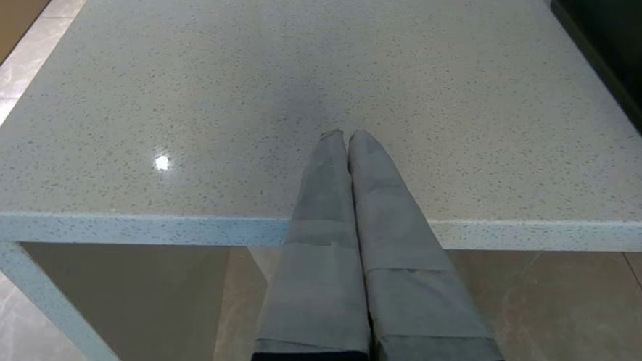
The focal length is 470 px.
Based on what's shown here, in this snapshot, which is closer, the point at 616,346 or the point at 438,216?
the point at 438,216

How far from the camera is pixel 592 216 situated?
1.198 ft

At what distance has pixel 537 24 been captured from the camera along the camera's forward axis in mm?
548

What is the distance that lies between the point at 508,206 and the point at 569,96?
0.550 ft

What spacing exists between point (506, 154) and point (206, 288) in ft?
2.704

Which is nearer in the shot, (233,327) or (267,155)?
(267,155)

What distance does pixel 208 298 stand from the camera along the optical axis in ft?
3.544

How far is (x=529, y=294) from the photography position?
127.8cm

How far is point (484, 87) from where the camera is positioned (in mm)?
470

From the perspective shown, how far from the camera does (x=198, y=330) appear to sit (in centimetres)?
98.9

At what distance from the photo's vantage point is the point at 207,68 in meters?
0.486

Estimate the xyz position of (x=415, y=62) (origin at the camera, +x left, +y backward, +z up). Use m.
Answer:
(-0.098, -0.495, 0.124)

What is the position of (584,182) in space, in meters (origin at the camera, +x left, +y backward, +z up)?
(-0.213, -0.389, -0.001)

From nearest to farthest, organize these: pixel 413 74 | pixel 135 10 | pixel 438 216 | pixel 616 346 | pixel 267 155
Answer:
pixel 438 216 → pixel 267 155 → pixel 413 74 → pixel 135 10 → pixel 616 346

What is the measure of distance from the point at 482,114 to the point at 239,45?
0.266m

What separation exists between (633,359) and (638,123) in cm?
101.2

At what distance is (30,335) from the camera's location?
1235mm

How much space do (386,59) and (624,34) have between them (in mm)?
227

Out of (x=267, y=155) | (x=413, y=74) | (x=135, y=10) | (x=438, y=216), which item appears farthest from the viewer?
(x=135, y=10)

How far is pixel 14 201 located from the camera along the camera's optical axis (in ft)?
1.214

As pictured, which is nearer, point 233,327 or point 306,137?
point 306,137

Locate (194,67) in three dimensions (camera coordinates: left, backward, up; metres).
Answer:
(0.132, -0.486, 0.118)

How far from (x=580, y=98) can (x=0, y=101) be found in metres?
2.196
